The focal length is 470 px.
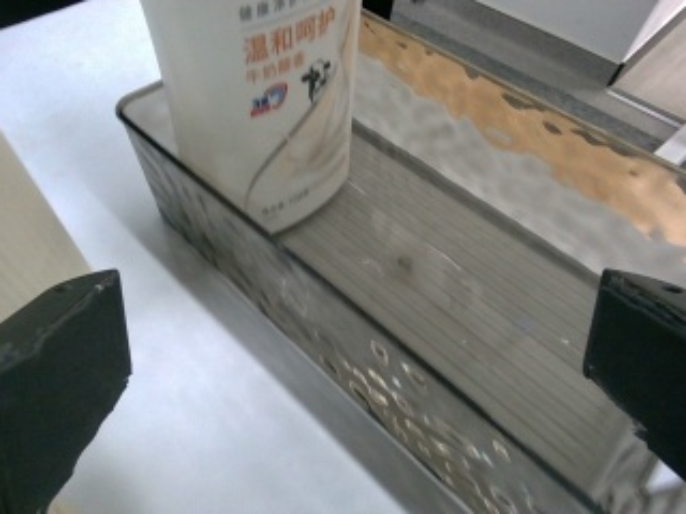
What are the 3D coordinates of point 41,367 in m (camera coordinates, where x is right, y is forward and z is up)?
(-0.042, 0.061, -0.015)

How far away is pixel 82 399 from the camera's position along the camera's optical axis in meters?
0.071

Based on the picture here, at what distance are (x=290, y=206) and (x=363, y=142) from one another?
0.096m

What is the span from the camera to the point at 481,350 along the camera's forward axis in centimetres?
23.5

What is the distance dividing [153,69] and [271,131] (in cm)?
21.2

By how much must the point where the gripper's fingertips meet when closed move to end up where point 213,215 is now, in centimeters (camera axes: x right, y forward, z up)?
(-5.7, 8.3, 2.6)

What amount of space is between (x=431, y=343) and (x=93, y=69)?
0.325 metres

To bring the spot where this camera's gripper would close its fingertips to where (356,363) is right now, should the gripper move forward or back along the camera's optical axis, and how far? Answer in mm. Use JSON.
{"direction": "forward", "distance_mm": 69}

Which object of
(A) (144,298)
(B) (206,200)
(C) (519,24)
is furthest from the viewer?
(C) (519,24)

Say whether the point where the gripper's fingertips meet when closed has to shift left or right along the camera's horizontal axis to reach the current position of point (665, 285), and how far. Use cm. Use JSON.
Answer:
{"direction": "right", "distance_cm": 5.3}

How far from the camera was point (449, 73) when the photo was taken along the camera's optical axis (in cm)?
25.6

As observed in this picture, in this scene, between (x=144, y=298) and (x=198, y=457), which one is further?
(x=144, y=298)

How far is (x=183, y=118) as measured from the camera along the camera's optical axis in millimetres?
192

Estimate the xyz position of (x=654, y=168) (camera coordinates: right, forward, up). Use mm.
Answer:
(138, 215, 40)

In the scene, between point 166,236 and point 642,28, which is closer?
point 166,236

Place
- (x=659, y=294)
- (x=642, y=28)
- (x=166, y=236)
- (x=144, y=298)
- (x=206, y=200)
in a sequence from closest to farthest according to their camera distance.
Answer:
1. (x=659, y=294)
2. (x=206, y=200)
3. (x=144, y=298)
4. (x=166, y=236)
5. (x=642, y=28)

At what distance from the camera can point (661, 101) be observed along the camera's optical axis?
1.458 meters

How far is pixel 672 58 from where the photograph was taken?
158.8 centimetres

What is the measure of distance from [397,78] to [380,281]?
126mm

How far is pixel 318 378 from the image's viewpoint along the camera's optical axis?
22.0 cm

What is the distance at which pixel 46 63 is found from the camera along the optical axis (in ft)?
1.149

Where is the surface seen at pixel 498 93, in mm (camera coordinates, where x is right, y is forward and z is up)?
(79, 243, 84)

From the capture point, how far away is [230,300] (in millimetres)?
240

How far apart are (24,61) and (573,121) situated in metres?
0.392

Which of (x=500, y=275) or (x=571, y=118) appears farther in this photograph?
(x=500, y=275)

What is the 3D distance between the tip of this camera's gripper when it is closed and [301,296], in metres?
0.071

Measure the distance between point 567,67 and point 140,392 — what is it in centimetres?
172.0
